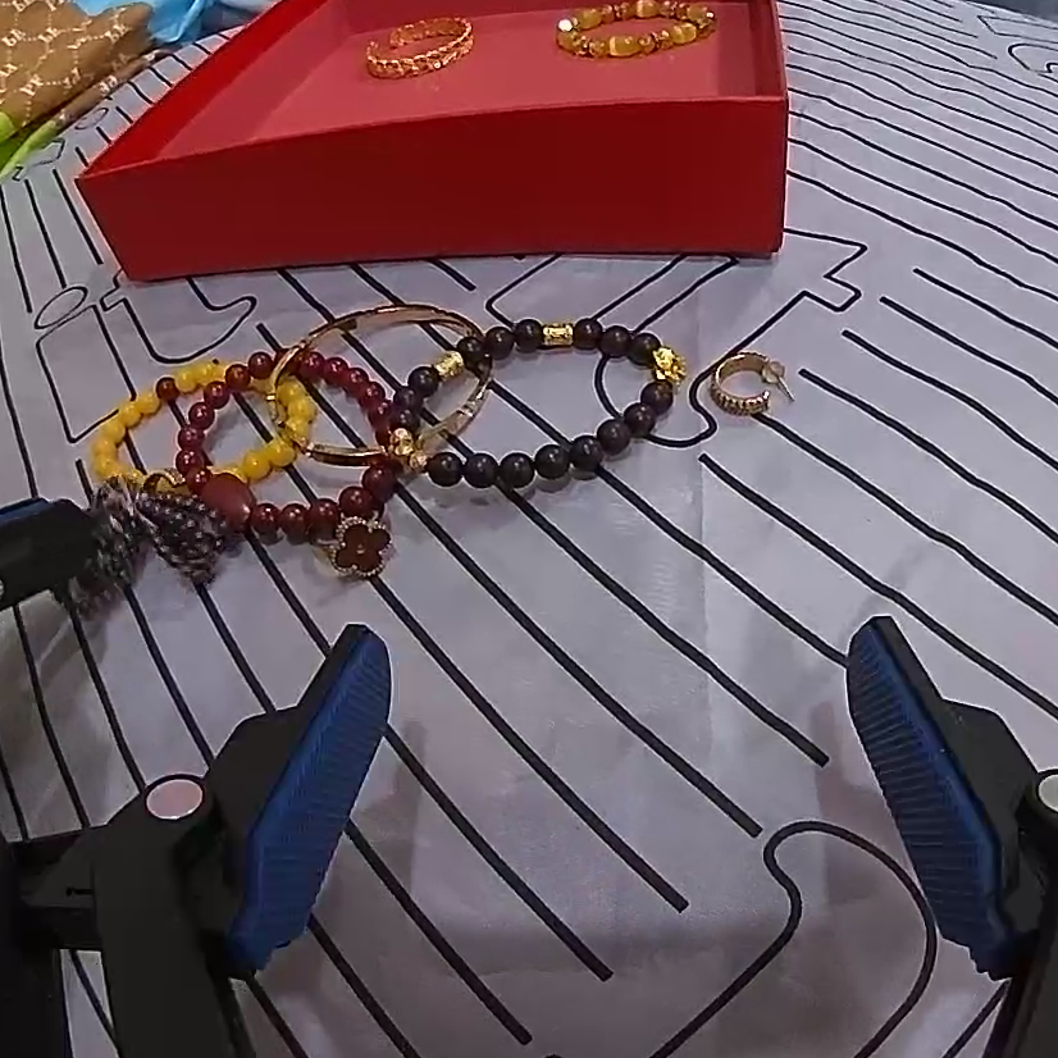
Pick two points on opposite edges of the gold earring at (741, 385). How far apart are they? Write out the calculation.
True size: about 2.0 cm
Edge pixels: (709, 391), (786, 377)
Size in pixels = sqrt((786 - 709)^2 + (391 - 377)^2) = 78 px
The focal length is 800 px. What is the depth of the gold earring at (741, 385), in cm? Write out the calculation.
Depth = focal length * true size / size in pixels = 800 * 2.0 / 78 = 20.5 cm
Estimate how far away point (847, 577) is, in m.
0.160
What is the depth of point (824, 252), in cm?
22.9
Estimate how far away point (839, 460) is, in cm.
17.9
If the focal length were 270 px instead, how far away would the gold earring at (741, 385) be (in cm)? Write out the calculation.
Depth = focal length * true size / size in pixels = 270 * 2.0 / 78 = 6.9 cm
